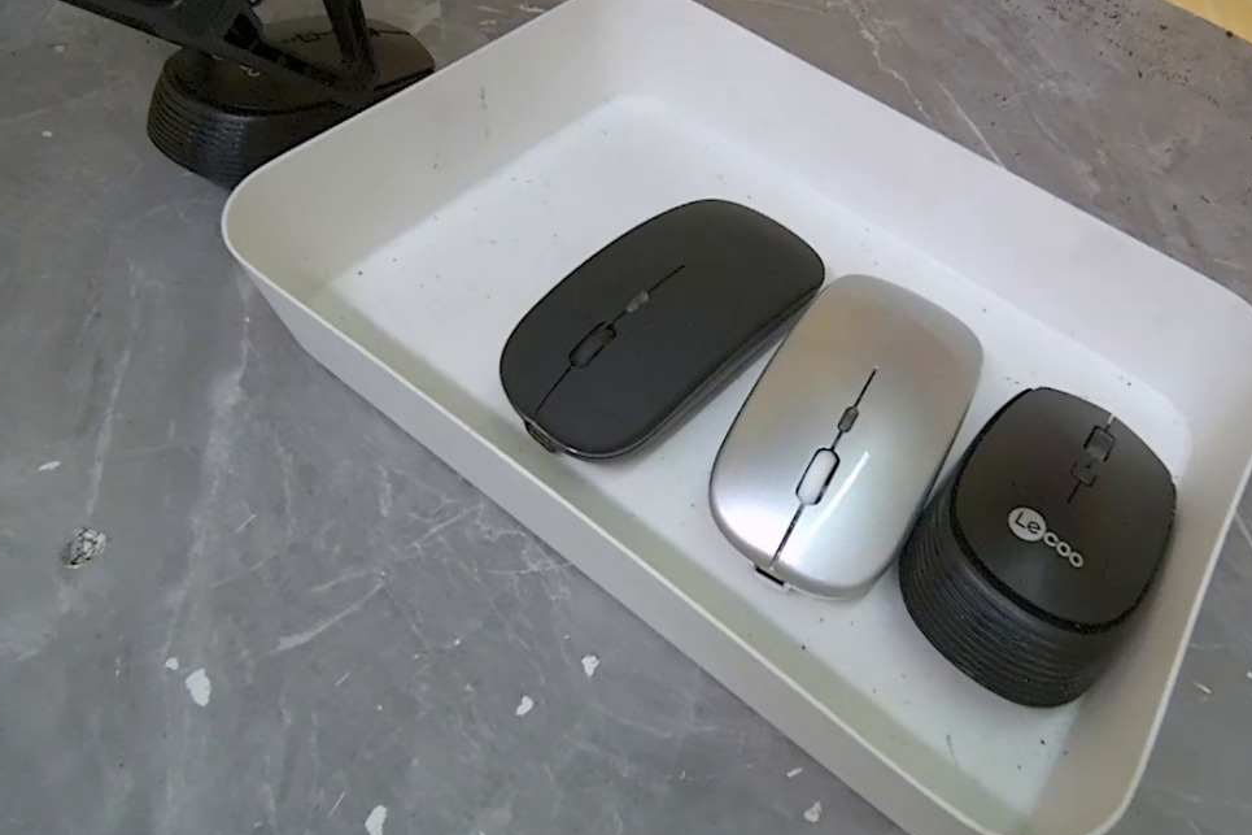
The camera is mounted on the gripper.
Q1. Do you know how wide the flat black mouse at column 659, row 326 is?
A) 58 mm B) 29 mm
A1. A) 58 mm

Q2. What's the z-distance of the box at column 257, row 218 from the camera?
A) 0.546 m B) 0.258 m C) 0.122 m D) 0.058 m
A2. B) 0.258 m

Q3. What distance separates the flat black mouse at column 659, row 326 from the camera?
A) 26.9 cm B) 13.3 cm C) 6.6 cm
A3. A) 26.9 cm

